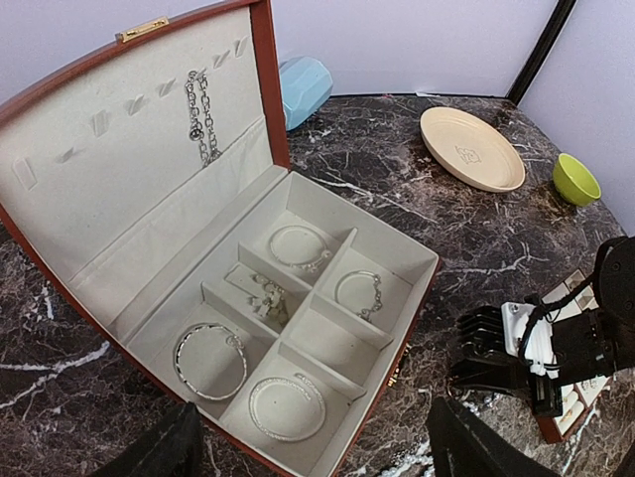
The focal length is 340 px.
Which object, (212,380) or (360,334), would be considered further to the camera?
(360,334)

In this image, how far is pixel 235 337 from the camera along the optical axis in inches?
11.05

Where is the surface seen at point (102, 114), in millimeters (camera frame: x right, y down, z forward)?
(-118, -71, 161)

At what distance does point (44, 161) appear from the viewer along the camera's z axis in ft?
0.457

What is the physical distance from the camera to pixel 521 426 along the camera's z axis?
272mm

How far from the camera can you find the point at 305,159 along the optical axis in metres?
0.437

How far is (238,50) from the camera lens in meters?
0.234

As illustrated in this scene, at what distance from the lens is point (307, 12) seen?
42.4 cm

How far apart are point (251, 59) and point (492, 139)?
18.61 inches

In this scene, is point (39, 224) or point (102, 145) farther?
point (102, 145)

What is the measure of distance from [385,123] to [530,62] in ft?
1.810

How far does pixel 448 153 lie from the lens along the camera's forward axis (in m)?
0.500

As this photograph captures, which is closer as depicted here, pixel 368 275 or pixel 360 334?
pixel 360 334

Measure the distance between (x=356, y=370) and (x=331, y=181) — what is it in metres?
0.232

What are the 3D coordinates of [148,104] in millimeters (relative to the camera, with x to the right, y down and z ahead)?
(-101, -85, 187)

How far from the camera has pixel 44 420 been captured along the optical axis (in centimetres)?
20.5

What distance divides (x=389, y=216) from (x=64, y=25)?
1.576ft
